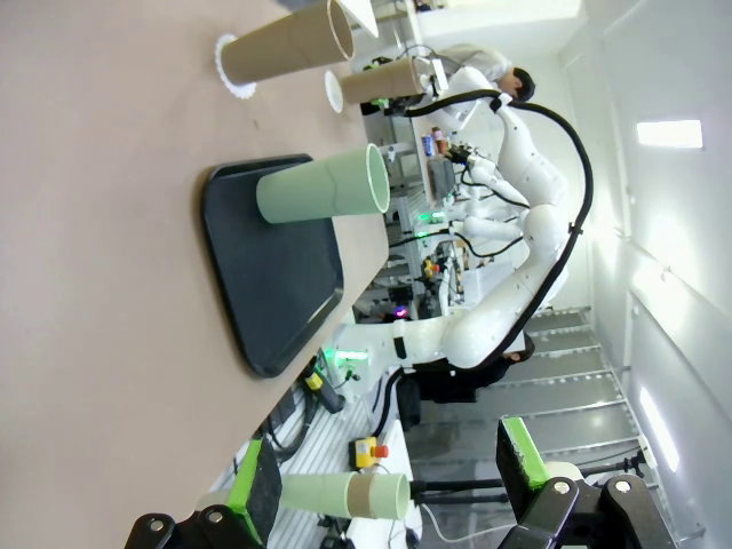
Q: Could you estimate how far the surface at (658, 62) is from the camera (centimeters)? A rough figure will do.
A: The surface at (658, 62) sits about 227 cm away.
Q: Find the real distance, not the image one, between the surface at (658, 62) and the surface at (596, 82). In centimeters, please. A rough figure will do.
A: My estimate is 122 cm.
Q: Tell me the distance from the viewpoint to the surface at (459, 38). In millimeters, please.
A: 3433 mm.
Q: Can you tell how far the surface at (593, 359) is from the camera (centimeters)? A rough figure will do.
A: Estimated at 415 cm.
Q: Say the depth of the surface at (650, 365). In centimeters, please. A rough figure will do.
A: About 313 cm.
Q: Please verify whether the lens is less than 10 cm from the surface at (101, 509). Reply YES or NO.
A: NO
